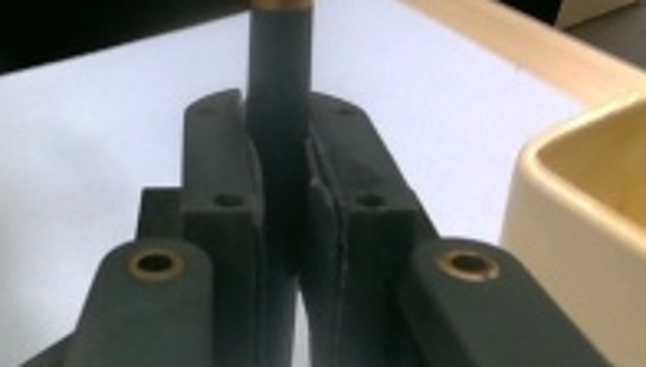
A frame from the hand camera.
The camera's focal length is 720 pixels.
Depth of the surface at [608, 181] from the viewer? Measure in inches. 11.2
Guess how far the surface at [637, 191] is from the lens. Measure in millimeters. 292
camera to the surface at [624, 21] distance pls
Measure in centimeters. 198.2
